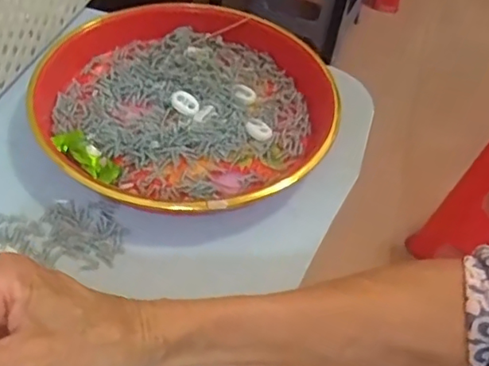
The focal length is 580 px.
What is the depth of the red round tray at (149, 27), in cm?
43.0
